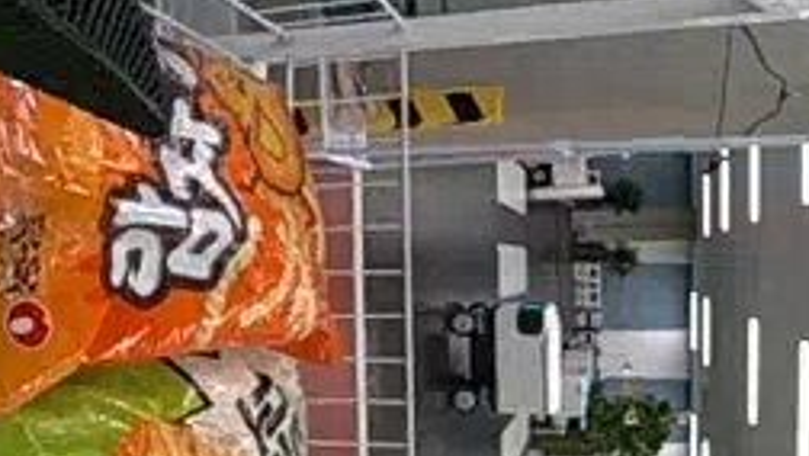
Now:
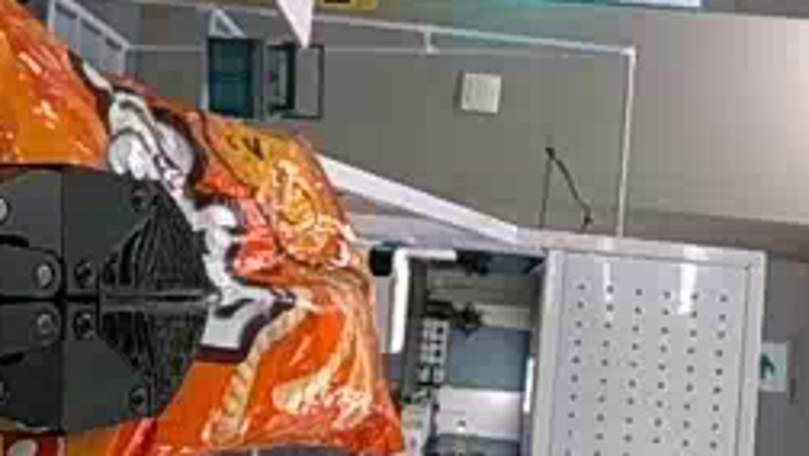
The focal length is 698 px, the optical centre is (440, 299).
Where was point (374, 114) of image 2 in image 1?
hidden
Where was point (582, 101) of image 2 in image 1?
out of view
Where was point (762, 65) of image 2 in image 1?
out of view
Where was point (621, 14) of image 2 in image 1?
out of view
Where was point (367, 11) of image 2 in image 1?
out of view
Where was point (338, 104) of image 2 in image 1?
hidden
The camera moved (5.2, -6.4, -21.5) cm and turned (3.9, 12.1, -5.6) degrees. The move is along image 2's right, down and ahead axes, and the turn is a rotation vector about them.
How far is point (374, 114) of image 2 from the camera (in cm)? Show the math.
Match in image 1: hidden, so can't triangulate
Depth: about 227.4 cm
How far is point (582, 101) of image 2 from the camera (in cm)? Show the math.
Match in image 1: out of view, so can't triangulate
Depth: about 223.8 cm
